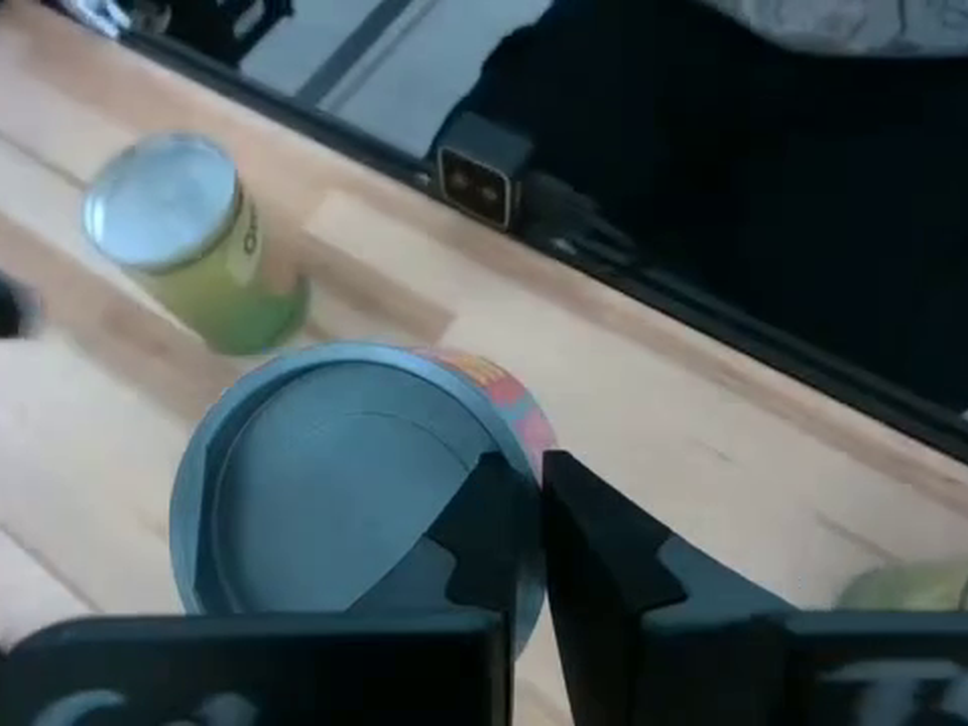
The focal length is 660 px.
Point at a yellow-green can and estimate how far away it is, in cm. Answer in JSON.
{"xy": [170, 212], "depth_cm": 27.3}
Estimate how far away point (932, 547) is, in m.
0.28
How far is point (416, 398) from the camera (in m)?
0.11
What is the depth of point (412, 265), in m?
0.36
